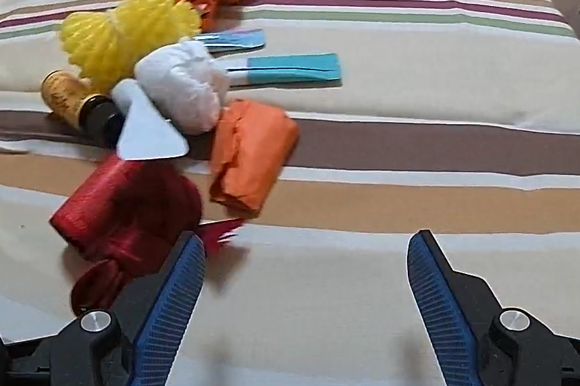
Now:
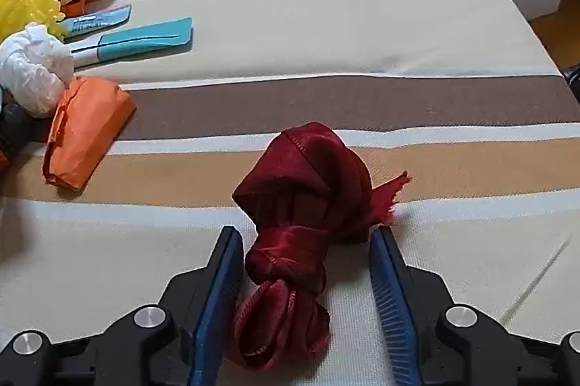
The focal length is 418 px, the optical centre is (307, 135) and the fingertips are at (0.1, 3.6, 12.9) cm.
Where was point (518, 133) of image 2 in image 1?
out of view
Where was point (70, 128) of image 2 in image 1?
[245, 150]
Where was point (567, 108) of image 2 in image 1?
out of view
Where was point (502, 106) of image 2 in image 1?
out of view
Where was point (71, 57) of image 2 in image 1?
[227, 77]
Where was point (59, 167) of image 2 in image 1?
[236, 187]
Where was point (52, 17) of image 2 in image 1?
[193, 32]
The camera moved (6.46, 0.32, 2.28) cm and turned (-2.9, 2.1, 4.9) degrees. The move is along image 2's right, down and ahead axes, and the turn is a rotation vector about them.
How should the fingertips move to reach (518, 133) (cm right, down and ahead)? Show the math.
Same point in image 1: out of view, so can't triangulate
Depth by eye ≈ 15.0 cm
Right of the camera ≈ 8.3 cm
Down from the camera ≈ -0.1 cm
From the fingertips = (right, down, depth) - fingertips = (8.3, -0.1, 15.0) - (0.1, 3.6, 12.9) = (8.2, -3.7, 2.1) cm
If I closed now, would that point be between the fingertips? no
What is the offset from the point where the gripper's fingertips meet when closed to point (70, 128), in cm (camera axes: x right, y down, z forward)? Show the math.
Same point in image 1: (245, 150)
Lens distortion: too large to triangulate
Depth by eye ≈ 15.2 cm
Right of the camera ≈ -9.7 cm
Down from the camera ≈ -0.3 cm
From the fingertips = (right, down, depth) - fingertips = (-9.7, -0.3, 15.2) - (0.1, 3.6, 12.9) = (-9.8, -3.9, 2.3) cm
If I closed now, would that point be between the fingertips? no
